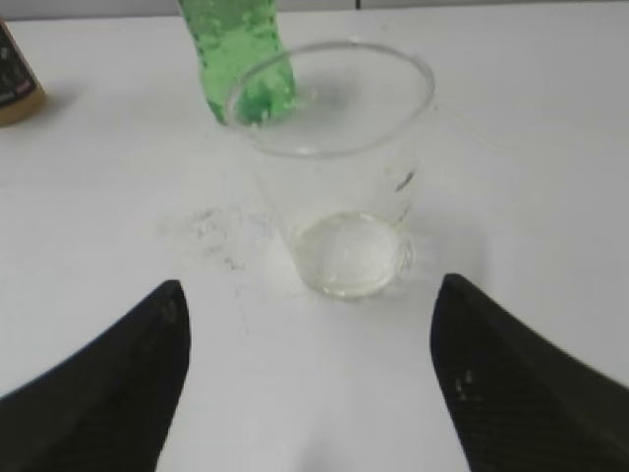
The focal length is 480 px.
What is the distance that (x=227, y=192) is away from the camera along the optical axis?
27.3 cm

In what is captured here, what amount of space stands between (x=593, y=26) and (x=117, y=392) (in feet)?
1.29

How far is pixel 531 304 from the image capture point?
0.20m

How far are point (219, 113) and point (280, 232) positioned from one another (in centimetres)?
11.0

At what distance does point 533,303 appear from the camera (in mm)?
202

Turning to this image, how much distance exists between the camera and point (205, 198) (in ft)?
0.89

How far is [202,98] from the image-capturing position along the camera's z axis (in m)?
0.34

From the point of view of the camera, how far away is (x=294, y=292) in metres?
0.22

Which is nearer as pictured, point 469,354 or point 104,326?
point 469,354

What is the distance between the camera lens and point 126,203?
0.28 metres

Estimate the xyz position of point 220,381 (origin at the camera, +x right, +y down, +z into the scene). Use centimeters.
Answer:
(-3.9, 6.5, 19.4)

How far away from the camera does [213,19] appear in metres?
0.27

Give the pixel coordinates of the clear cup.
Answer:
(334, 167)

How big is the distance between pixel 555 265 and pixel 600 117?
0.12m

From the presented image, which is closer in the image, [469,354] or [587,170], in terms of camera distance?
[469,354]

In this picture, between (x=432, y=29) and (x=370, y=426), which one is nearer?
(x=370, y=426)

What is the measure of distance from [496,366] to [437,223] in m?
0.15

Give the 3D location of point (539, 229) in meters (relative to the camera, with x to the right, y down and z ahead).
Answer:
(0.104, 0.005, 0.228)
